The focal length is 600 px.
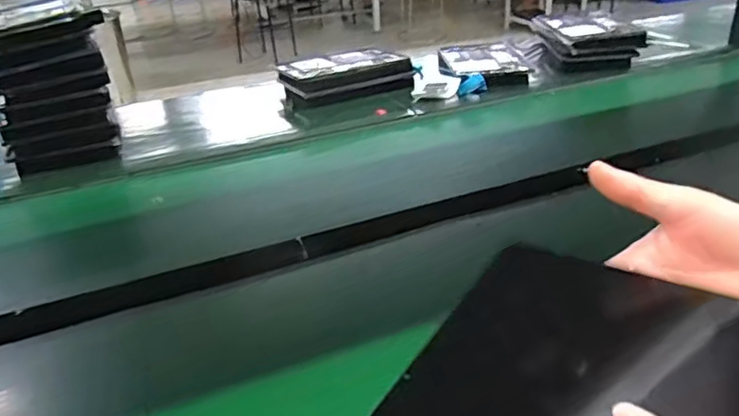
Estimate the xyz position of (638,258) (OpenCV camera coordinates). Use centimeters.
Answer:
(16.5, 3.1, 36.5)

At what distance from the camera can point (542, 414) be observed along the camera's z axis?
0.550 metres

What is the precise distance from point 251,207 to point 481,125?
49.5cm

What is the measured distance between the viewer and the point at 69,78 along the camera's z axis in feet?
3.190

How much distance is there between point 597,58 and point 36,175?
1.107m

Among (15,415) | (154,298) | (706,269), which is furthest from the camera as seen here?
(154,298)

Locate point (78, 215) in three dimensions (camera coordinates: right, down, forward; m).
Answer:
(-0.472, 0.012, 0.994)

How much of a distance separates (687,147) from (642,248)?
32.84 inches

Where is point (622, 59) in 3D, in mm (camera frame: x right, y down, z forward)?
(552, -324, 1301)

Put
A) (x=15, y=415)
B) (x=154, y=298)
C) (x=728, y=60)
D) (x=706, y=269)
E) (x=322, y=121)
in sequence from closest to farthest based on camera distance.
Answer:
(x=706, y=269) → (x=15, y=415) → (x=154, y=298) → (x=322, y=121) → (x=728, y=60)

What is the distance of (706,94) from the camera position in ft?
4.438

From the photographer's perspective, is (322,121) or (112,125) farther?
(322,121)

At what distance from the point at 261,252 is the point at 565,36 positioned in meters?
0.919

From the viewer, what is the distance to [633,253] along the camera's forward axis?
367 mm

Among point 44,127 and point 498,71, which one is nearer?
point 44,127

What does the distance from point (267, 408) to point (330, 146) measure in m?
0.618

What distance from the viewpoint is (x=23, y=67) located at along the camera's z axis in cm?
93.9

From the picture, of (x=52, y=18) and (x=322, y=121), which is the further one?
(x=322, y=121)

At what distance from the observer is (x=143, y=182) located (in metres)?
1.044

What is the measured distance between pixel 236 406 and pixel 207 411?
0.025 meters

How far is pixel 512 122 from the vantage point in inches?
47.13

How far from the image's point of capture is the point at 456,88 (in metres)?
1.233

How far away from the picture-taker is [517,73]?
1.245m
